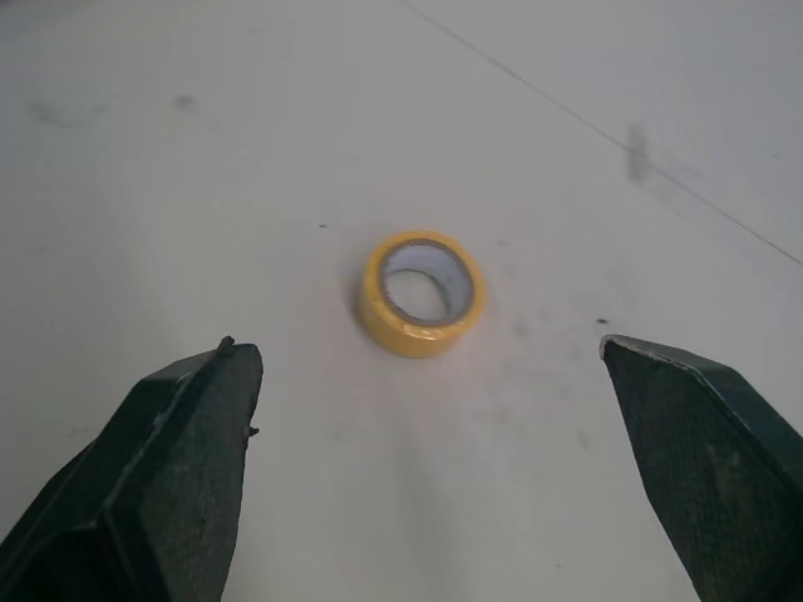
1. How much is the width of the tape roll? Reply in plain English.
About 4.7cm, judging by the image.
